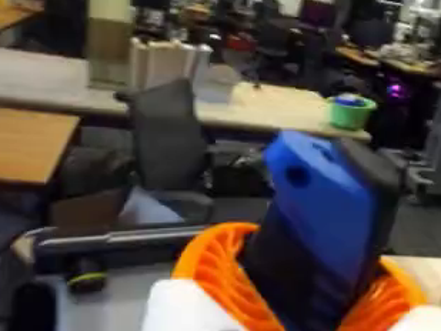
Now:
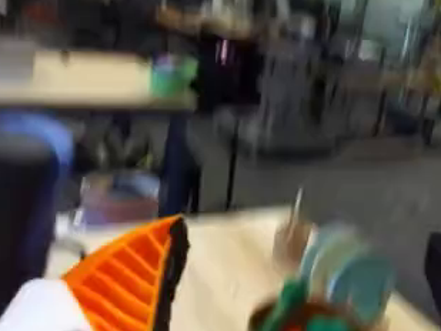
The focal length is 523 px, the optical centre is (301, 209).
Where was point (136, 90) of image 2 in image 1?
[316, 122]
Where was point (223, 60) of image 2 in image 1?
[395, 99]
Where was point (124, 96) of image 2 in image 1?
[305, 126]
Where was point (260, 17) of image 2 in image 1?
[440, 55]
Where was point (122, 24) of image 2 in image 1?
[305, 58]
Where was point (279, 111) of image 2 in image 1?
out of view
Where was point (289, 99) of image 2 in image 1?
out of view
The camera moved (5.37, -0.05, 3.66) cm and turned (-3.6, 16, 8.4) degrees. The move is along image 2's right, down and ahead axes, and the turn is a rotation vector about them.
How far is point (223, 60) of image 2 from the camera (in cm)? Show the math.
Match in image 1: (395, 99)
Lens distortion: small
With the camera's turn undone = (395, 99) rotated by (3.6, -16, -8.4) degrees = (229, 63)
Parallax in x = 229 - 223 = 6 px, too small to triangulate
Depth by eye ≈ 493.7 cm
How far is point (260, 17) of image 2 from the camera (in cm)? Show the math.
Match in image 1: (440, 55)
Lens distortion: small
With the camera's turn undone = (440, 55) rotated by (3.6, -16, -8.4) degrees = (267, 15)
Parallax in x = 267 - 260 = 7 px, too small to triangulate
Depth by eye ≈ 493.9 cm
